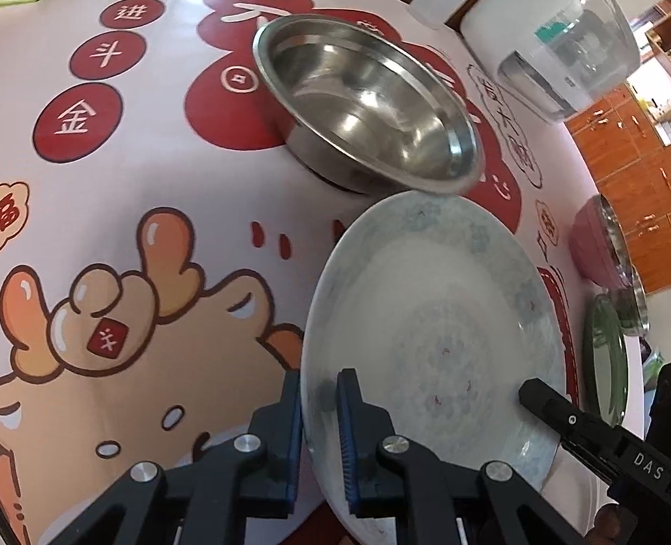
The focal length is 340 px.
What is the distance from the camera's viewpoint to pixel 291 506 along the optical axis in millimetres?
61

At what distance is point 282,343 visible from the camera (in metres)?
0.147

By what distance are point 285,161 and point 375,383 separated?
128mm

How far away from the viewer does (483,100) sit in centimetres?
36.9

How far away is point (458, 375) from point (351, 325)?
70 millimetres

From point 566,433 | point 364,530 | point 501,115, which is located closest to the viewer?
point 364,530

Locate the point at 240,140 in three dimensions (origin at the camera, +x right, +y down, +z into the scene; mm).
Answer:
(-53, -75, 173)

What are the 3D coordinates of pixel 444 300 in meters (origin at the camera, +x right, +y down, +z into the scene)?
(0.057, 0.014, 0.169)

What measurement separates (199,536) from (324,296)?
0.085 m

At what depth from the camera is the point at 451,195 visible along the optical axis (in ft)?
0.534

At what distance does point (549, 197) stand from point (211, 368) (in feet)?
1.404

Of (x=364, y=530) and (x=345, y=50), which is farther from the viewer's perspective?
(x=345, y=50)

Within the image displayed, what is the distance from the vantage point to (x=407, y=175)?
5.94 inches

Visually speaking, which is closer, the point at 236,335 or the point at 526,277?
the point at 236,335

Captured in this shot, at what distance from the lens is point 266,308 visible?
5.87 inches

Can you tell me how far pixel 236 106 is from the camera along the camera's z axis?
0.181 meters

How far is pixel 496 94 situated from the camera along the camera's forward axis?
411mm
